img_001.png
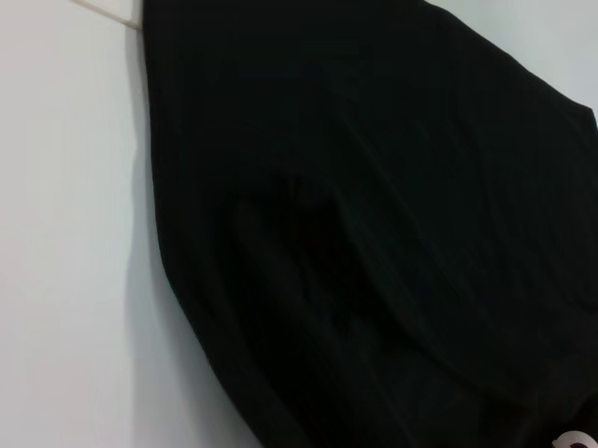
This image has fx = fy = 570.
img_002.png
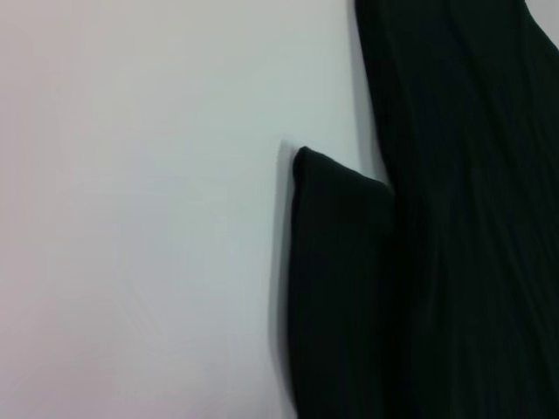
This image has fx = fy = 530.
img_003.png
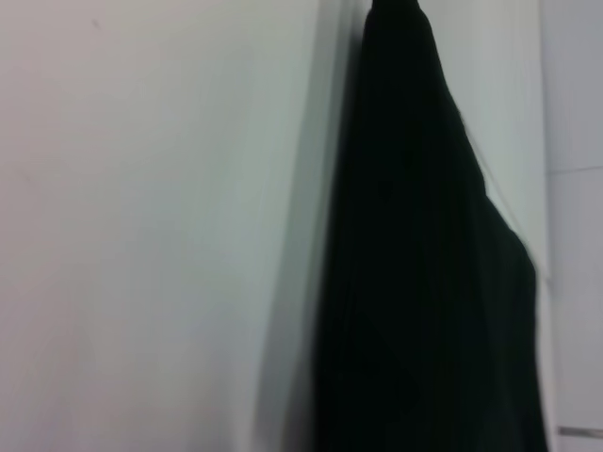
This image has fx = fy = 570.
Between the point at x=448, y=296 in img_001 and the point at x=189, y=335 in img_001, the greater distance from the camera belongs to the point at x=448, y=296 in img_001.
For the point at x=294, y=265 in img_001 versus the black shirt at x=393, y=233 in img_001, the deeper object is the black shirt at x=393, y=233 in img_001.
